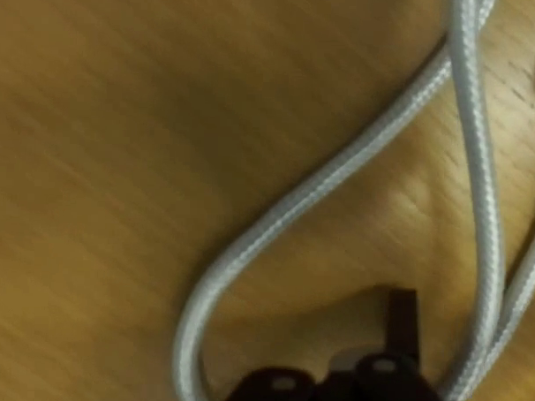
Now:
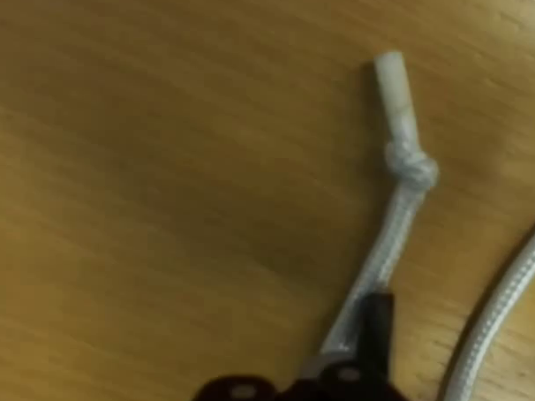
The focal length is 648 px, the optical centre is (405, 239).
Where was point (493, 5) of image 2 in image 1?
out of view
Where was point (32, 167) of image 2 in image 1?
out of view
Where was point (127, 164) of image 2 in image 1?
out of view
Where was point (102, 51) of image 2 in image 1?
out of view
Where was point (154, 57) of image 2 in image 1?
out of view
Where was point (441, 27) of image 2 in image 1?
out of view
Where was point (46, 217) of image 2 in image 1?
out of view
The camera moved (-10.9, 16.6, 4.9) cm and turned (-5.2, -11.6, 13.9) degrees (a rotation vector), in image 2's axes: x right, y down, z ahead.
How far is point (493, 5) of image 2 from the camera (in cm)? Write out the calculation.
In image 1: out of view, so can't triangulate
Depth by eye ~ 14.9 cm
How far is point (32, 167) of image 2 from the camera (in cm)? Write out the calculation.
In image 1: out of view, so can't triangulate
Depth by eye ~ 15.4 cm
